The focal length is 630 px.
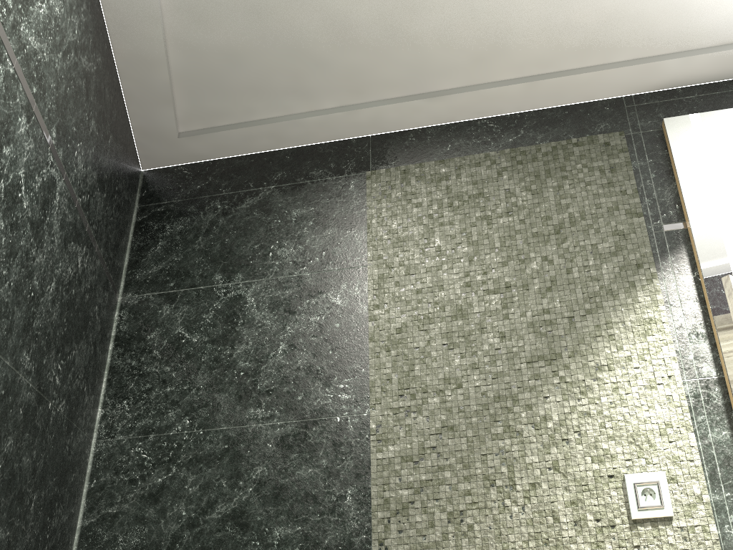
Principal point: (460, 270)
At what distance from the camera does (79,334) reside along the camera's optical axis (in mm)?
2003

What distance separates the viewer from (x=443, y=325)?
2231mm

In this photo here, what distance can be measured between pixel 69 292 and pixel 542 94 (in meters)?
1.78

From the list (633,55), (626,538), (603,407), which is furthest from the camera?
(633,55)

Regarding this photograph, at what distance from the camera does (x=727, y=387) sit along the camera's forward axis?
1984 mm

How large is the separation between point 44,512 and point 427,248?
4.72 ft

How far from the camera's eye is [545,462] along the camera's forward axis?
6.51ft

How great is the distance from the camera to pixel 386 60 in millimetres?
2298

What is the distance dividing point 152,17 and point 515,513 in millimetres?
1956

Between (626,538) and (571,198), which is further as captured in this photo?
(571,198)

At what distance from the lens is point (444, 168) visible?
98.7 inches

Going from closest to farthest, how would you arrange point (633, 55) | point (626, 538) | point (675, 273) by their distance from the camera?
point (626, 538) → point (675, 273) → point (633, 55)

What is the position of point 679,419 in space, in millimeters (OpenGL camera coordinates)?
(692, -470, -1975)

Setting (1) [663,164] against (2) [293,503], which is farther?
(1) [663,164]

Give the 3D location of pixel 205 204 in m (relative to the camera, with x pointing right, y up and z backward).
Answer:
(-1.07, 0.28, -2.63)

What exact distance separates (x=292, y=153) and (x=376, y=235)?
1.92ft

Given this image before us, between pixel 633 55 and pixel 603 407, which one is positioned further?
pixel 633 55

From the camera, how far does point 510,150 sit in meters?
2.49

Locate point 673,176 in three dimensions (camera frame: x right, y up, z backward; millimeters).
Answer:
(797, 349, -2331)

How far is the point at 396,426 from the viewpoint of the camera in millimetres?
2111

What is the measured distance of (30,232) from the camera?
1.52 metres

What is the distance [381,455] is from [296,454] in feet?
0.99

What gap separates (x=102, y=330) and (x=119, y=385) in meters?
0.22
